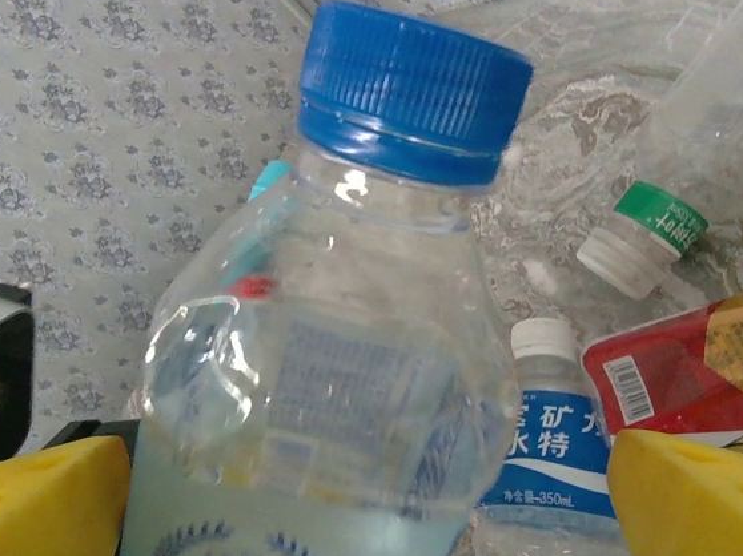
Reading the image from its top edge downward, does the red-labelled bottle seen at x=697, y=369 come after the green-capped bottle seen at x=643, y=236?

yes

For the red-labelled bottle seen at x=697, y=369 to come early in a sideways sweep across the picture, which side should the sweep start on, right or left?

right

Does the green-capped bottle seen at x=643, y=236 come before or after the image centre in a right-to-left scan?

before

